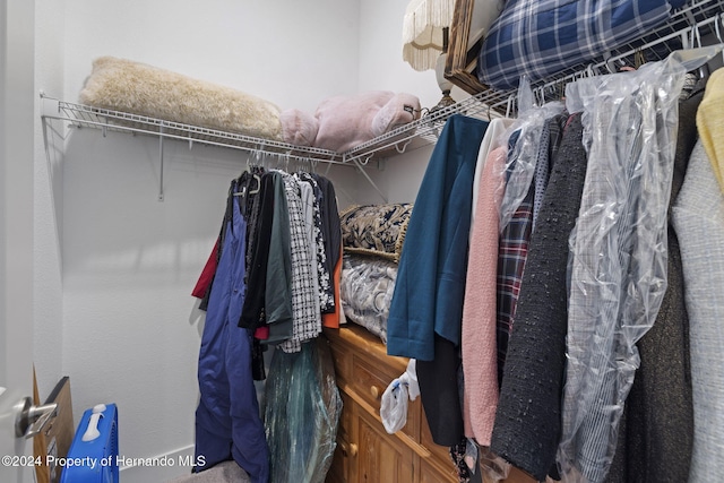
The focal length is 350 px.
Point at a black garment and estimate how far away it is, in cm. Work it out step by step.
Location: (258, 256)
Edges: (250, 328), (268, 173)
Size in pixels = √((268 - 250)² + (328 - 173)²) = 156 px
Actual size ≈ 56.9 cm
Distance from the camera = focal length × actual size / size in pixels = 350 × 56.9 / 156 = 127.7 cm
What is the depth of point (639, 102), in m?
0.614
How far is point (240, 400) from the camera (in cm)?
131.2
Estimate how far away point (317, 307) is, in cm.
137.5
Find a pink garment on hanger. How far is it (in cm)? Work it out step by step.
Location: (482, 305)
Edges: (477, 441), (493, 149)
Size in pixels = √((493 - 477)² + (441 - 149)²) = 292 px
Actual size ≈ 60.4 cm
Distance from the camera = focal length × actual size / size in pixels = 350 × 60.4 / 292 = 72.4 cm
